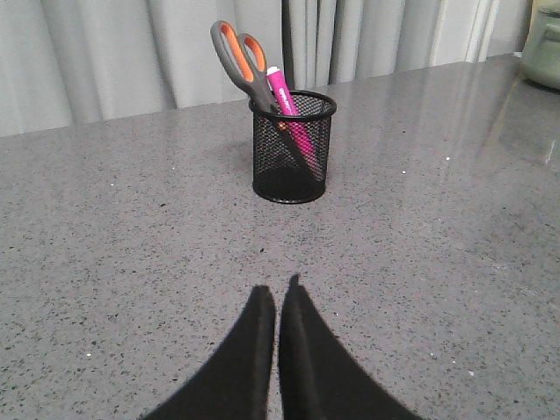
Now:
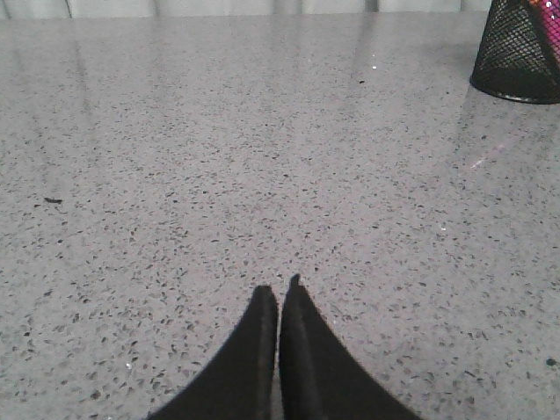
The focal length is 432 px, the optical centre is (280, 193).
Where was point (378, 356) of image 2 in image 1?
out of view
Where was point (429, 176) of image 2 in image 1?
[220, 305]
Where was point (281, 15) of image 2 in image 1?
[81, 126]
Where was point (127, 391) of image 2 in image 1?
out of view
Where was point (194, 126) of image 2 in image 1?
out of view
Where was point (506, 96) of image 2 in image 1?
[279, 200]
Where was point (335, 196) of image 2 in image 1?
[141, 352]
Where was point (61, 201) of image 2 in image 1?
out of view
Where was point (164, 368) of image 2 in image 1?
out of view
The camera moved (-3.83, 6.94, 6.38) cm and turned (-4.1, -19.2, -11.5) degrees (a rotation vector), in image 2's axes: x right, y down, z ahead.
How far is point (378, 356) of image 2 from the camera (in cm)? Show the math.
Same point in image 1: out of view, so can't triangulate
Depth ~ 15.6 cm
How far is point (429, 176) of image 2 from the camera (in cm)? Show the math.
Same point in image 1: (220, 305)
Lens distortion: small
Corrected for the turn = (220, 305) rotated by (4.1, 19.2, 11.5) degrees = (347, 273)
Disparity in y = 273 - 176 = 97 px
Pixels from centre = 273 - 193 = 80 px
Depth = (focal length * move down - pixels from centre * move ahead) / disparity = (432 * 6.94 - 80 * 6.38) / 97 = (2998.08 - 510.4) / 97 = 2487.68 / 97 = 25.6 cm
